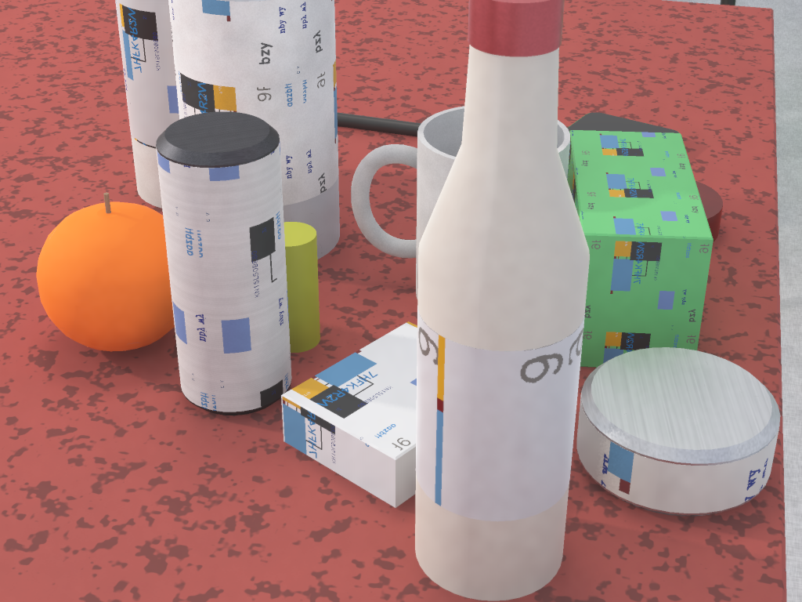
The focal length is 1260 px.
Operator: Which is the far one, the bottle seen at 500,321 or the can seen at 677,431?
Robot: The can
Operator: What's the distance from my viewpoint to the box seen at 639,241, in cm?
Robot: 58.9 centimetres
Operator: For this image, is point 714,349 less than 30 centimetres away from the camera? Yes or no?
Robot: No
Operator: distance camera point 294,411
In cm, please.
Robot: 55.7 centimetres
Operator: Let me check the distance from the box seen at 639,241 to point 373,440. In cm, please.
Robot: 16.1 centimetres
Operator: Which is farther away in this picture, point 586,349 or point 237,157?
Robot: Point 586,349
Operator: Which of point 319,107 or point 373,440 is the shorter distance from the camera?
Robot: Point 373,440
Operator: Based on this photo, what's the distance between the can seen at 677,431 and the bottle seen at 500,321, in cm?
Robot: 13.8 centimetres
